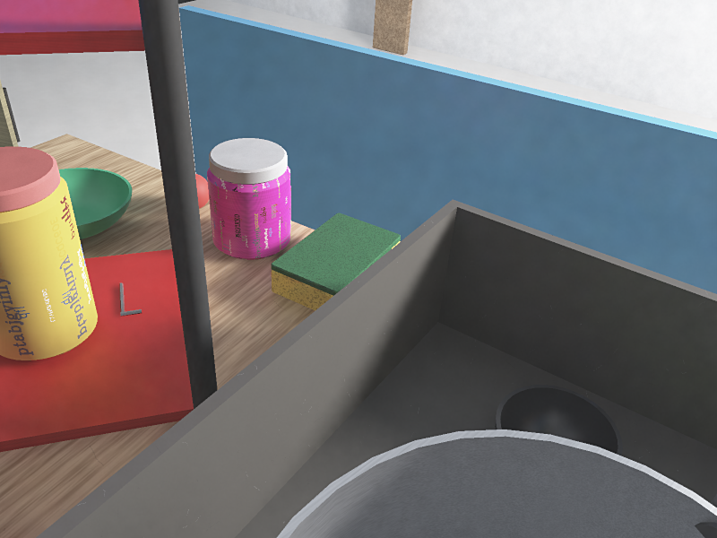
Compute the norm of the vector from the hex key @ (123, 304) to the jar @ (249, 198). Measure in cm. Answer: 14.4
How far off is the sponge @ (329, 259) from point (55, 429) in cm? Answer: 26.2
Quick one: depth of the jar @ (249, 198) in cm? Answer: 58.7
